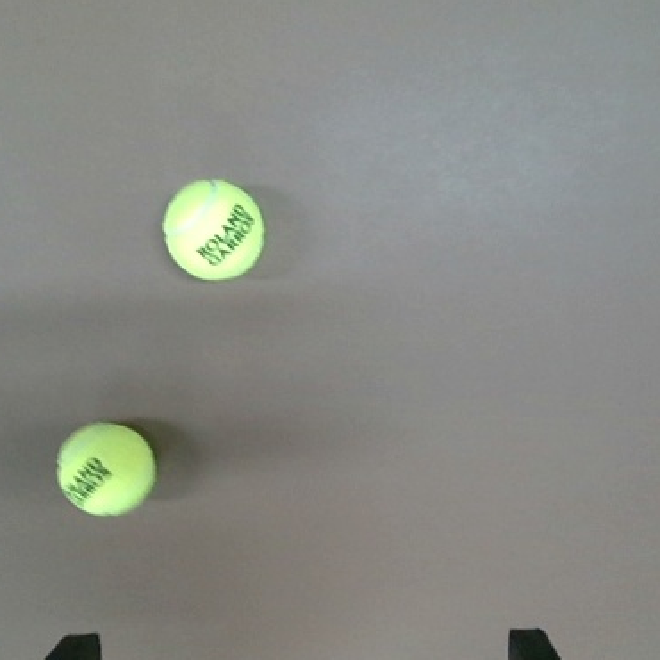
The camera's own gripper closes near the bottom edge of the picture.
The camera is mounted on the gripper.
Gripper-to-tennis ball at (214, 223) alignment offset, please. (in centimeters)
Answer:
7.7 cm left, then 13.6 cm up
Along the direction of approach, how far does the tennis ball at (214, 223) lie ahead of the tips? (in centimeters)
Answer:
around 31.0 cm
